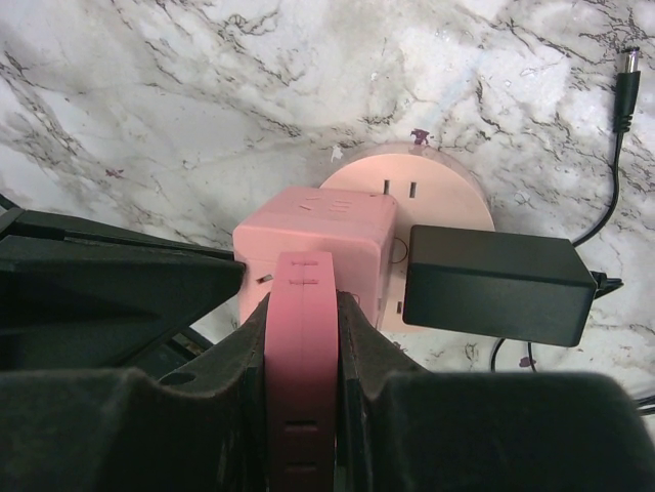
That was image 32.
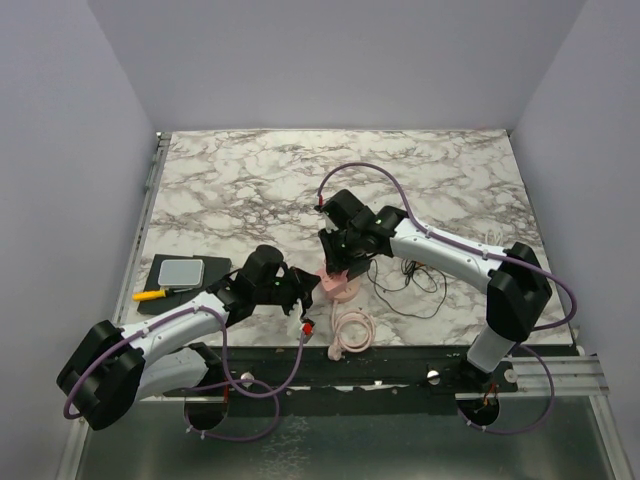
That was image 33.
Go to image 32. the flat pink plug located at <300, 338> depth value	0.096 meters
